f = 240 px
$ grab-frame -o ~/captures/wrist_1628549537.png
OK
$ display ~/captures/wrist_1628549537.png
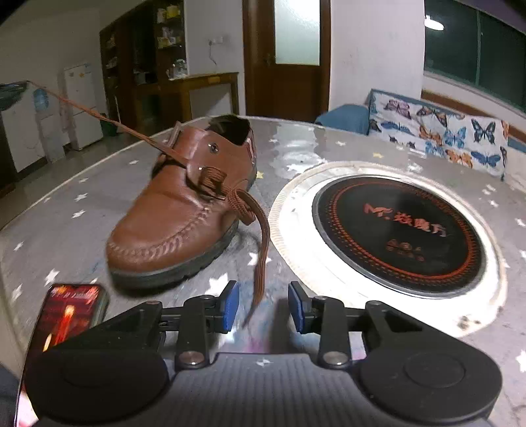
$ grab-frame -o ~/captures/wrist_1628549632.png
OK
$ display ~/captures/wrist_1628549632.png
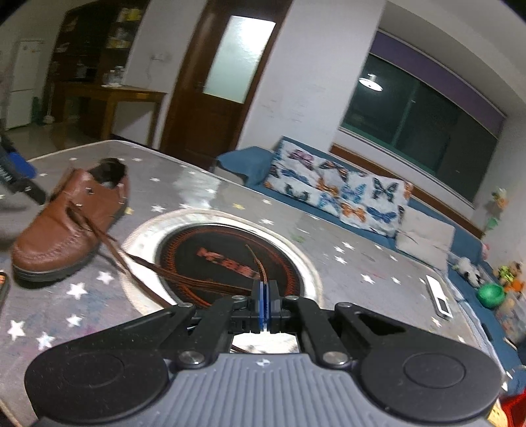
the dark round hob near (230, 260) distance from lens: 38.3 centimetres.
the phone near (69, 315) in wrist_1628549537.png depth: 14.1 centimetres.
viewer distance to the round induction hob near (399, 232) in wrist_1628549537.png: 24.6 centimetres.
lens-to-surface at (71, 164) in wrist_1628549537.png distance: 258.3 centimetres.
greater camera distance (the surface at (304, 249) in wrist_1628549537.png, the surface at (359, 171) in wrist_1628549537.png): The surface at (359, 171) in wrist_1628549537.png.
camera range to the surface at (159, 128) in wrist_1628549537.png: 325.8 centimetres.
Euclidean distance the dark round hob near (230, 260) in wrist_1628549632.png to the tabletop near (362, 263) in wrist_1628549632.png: 31.0 centimetres.
